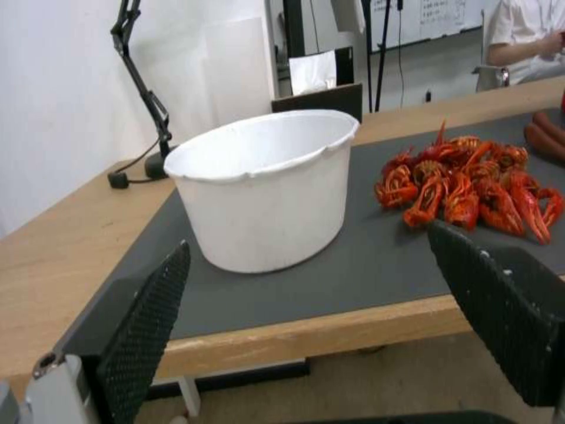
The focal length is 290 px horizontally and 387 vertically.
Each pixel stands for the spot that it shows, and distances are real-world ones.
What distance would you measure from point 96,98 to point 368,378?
1.138 m

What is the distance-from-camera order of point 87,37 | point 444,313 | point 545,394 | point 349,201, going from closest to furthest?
point 545,394 → point 444,313 → point 349,201 → point 87,37

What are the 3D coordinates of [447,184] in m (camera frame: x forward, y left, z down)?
(0.348, -0.201, -0.027)

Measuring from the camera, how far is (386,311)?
0.798ft

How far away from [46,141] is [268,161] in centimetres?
78.9

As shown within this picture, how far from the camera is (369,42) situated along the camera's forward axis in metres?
2.509

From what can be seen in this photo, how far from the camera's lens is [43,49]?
770 mm

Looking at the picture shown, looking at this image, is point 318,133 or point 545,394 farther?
point 318,133

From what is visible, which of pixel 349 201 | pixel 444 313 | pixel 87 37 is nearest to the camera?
pixel 444 313

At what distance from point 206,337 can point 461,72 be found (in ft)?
10.446

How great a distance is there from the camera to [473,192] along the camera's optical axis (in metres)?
0.325

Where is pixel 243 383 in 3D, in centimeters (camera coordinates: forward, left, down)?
(110.8, 15.4, 49.6)

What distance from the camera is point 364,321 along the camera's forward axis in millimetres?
244

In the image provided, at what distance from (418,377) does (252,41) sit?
102.2 cm

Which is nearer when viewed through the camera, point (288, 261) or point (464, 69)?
point (288, 261)

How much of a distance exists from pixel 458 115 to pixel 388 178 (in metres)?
0.391

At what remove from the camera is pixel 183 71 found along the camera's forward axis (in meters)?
0.801

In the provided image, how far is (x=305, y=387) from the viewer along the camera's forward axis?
1065 mm

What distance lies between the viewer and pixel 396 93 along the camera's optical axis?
9.148 feet

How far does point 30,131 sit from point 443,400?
1468 millimetres

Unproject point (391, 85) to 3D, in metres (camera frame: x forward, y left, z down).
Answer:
(2.758, -1.051, -0.929)

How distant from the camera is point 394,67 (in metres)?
2.687

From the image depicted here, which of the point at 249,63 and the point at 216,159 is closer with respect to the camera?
the point at 216,159
